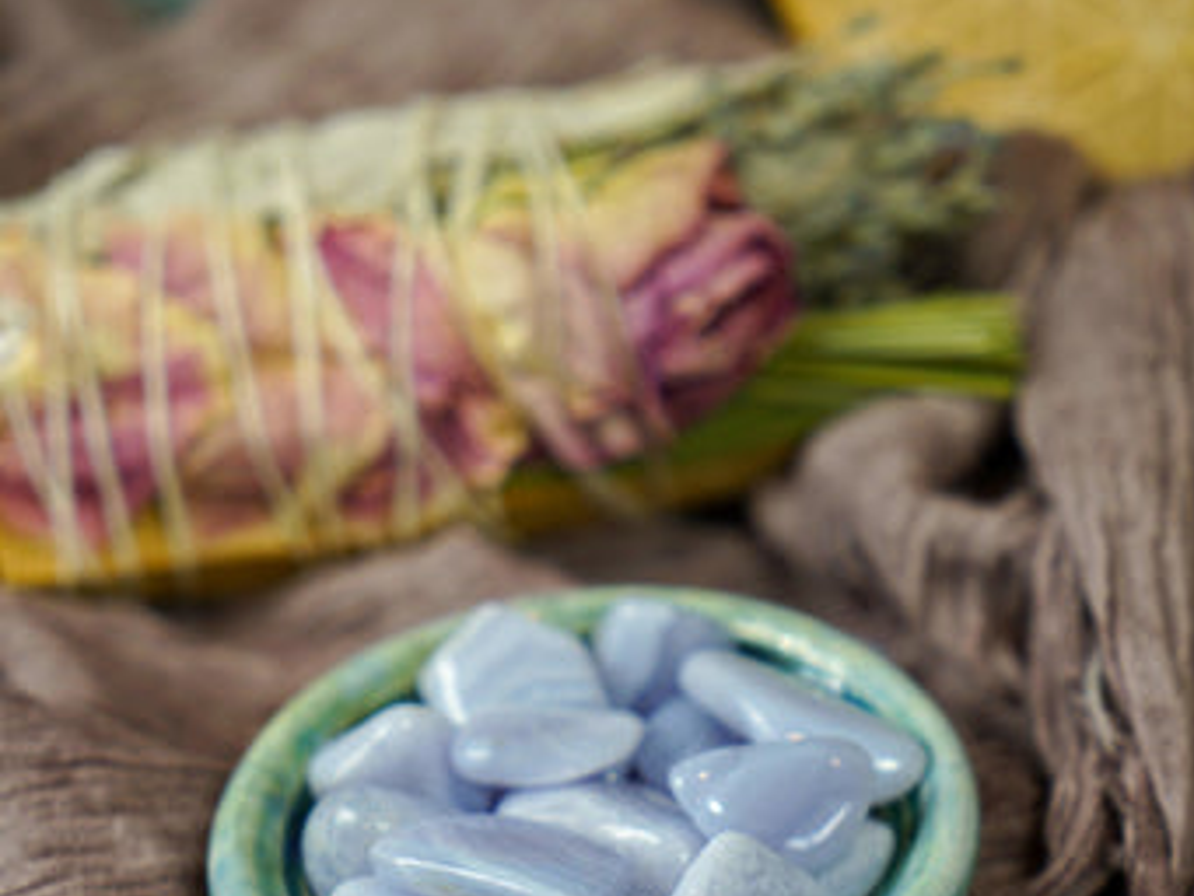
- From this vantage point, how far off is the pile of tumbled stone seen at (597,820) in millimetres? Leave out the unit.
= 292
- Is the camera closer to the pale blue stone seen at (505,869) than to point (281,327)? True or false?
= True.
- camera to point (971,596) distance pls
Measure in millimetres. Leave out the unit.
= 353
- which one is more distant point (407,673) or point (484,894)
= point (407,673)
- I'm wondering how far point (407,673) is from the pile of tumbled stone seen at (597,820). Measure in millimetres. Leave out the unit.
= 44
